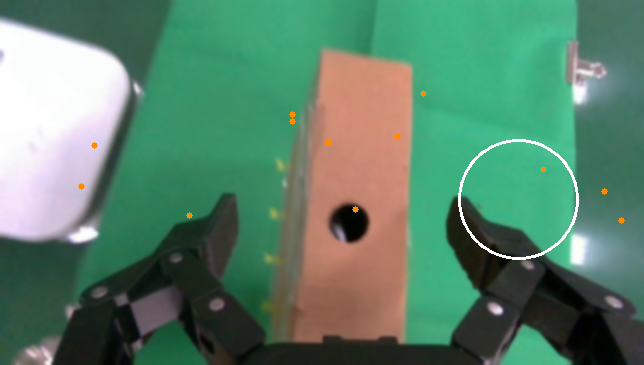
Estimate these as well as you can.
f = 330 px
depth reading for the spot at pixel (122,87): 41.2 cm
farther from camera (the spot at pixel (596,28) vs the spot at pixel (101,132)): the spot at pixel (596,28)
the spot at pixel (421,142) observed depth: 45.0 cm
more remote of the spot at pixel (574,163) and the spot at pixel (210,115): the spot at pixel (574,163)
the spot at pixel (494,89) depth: 48.1 cm
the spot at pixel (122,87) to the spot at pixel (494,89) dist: 50.5 cm
